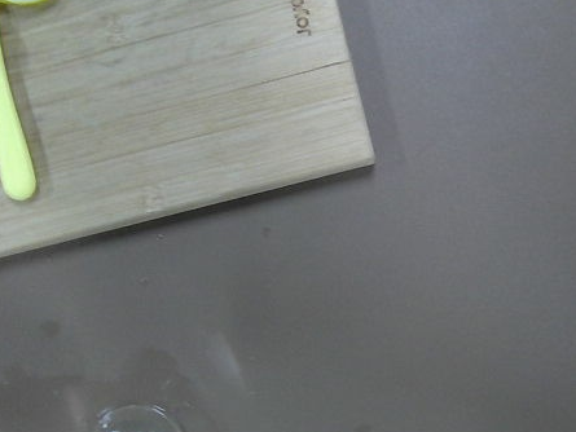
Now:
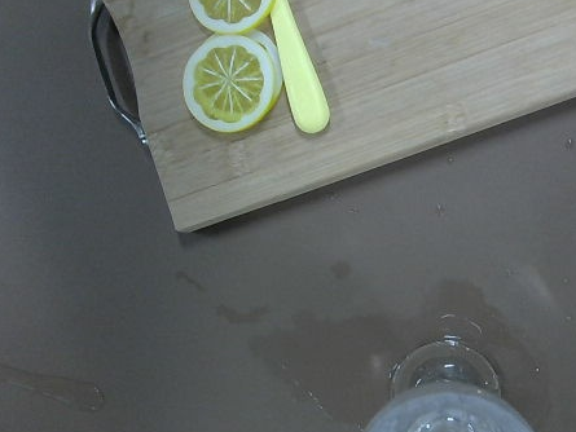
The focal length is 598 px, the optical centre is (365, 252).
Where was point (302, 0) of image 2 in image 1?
[22, 72]
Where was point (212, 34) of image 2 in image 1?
out of view
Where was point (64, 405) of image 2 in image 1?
out of view
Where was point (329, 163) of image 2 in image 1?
[35, 230]
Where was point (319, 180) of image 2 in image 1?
[25, 245]
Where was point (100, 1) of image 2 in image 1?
out of view
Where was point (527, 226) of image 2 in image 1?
[222, 305]
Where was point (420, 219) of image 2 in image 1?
[125, 288]
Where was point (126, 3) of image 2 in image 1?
out of view
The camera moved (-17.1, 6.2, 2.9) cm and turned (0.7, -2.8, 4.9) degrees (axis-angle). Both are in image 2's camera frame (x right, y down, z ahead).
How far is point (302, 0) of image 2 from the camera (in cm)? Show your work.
In image 1: (22, 72)
Lens distortion: small
Corrected for the turn = (22, 72) rotated by (-0.7, 2.8, -4.9) degrees = (48, 112)
Shift in x = 48 - 302 = -254 px
Pixels from centre = 48 - 365 = -317 px
Depth = (focal length * move right - pixels from centre * move ahead) / shift = (598 * (-17.1) - (-317) * 2.9) / (-254) = (-10225.8 - (-919.3)) / (-254) = -9306.5 / (-254) = 36.6 cm
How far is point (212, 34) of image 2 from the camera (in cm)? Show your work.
In image 1: out of view, so can't triangulate
Depth by eye ~ 36.9 cm
